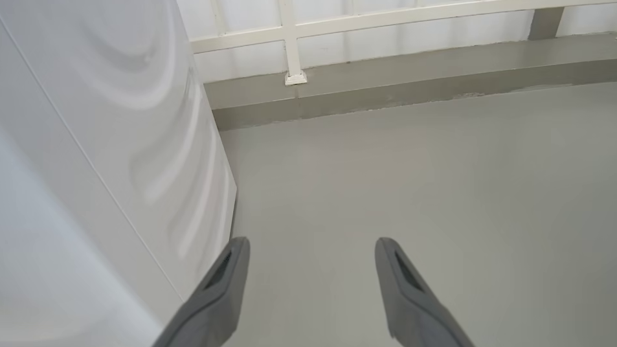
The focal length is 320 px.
measured depth of the point at column 86, row 294 (centimeters): 27.2
the point at column 428, row 271 range from camera (centimeters): 51.0
deeper of the point at column 331, row 277 and the point at column 1, row 217: point at column 331, row 277
the point at column 321, row 85 z distance from camera (centimeters): 98.1
measured depth of the point at column 436, row 8 (centimeters): 93.2
camera depth of the point at column 277, row 186 (centimeters): 73.1
the point at column 277, row 186 to the point at column 428, row 271 straight line (centimeters): 37.1
